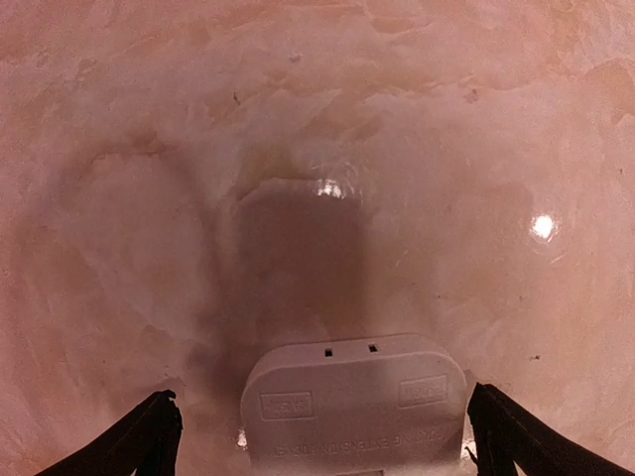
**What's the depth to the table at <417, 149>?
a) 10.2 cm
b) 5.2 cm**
a)

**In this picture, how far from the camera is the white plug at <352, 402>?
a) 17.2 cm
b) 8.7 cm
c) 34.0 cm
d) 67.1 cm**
b)

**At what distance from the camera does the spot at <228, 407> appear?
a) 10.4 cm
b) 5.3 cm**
a)

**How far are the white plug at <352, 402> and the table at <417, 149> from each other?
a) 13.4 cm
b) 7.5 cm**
b)

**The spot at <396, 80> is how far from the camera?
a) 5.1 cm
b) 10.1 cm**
b)

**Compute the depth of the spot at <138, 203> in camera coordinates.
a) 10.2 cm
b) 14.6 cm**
a)

